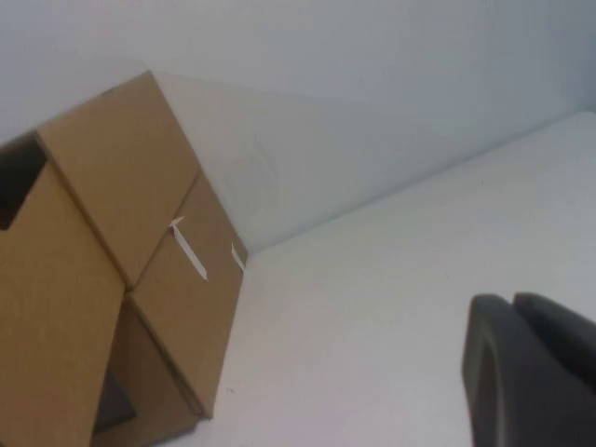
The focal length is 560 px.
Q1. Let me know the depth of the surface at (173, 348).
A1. 46.6cm

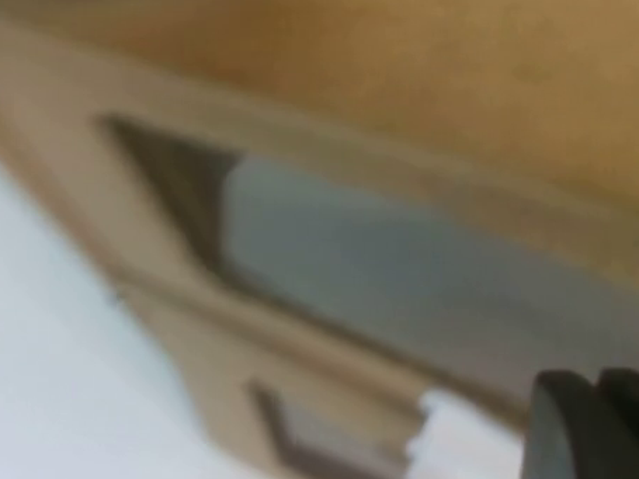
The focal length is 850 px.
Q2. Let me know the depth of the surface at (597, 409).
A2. 10.1cm

